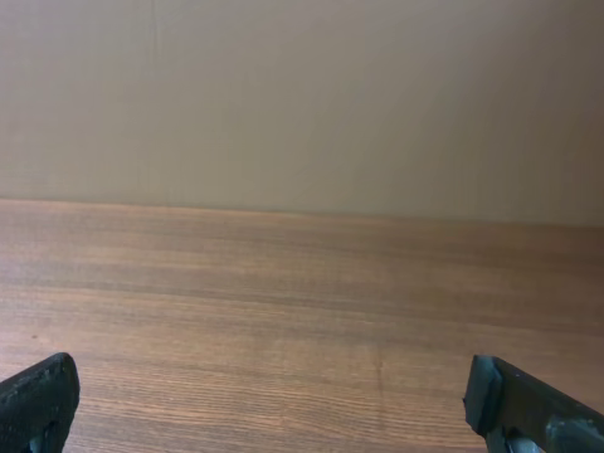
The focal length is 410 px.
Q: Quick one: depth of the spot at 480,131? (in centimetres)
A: Approximately 57.8 centimetres.
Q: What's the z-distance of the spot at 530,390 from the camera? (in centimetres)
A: Approximately 7.8 centimetres.
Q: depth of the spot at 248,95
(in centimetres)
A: Approximately 56.4 centimetres.
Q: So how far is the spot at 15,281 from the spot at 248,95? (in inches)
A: Approximately 14.5 inches.
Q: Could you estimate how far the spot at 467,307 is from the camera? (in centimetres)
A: Approximately 43.7 centimetres.
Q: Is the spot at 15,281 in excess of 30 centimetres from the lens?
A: Yes.
